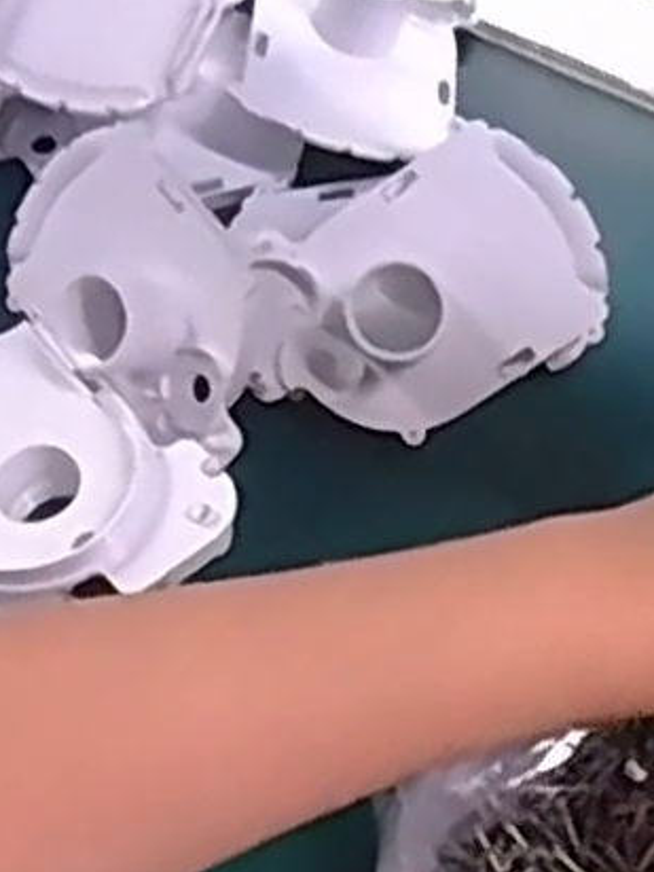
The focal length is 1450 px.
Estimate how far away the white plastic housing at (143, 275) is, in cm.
40.1
